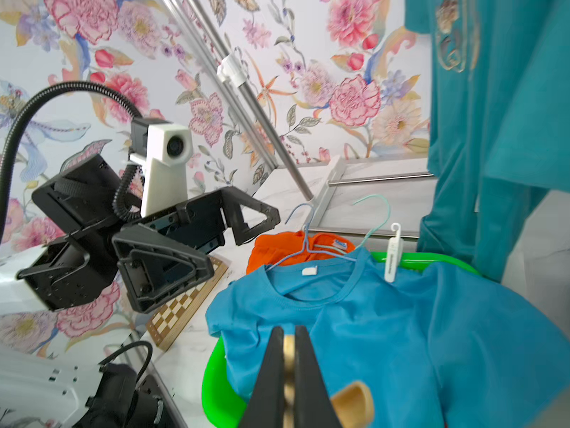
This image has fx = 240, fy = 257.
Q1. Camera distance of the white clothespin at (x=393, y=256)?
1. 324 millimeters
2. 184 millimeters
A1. 1

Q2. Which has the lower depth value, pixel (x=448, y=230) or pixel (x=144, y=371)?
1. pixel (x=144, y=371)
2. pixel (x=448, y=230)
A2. 2

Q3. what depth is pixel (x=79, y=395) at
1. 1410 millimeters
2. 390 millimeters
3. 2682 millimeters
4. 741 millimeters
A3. 2

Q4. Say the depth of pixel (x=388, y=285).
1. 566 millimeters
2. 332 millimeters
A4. 2

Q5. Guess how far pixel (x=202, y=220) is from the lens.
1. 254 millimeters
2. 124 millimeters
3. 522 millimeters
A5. 1

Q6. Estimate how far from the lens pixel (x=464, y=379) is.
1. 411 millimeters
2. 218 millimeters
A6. 2

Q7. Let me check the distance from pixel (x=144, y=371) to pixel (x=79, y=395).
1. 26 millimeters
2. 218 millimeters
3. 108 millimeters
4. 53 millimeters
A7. 2

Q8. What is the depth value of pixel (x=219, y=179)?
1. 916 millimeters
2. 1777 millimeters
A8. 1

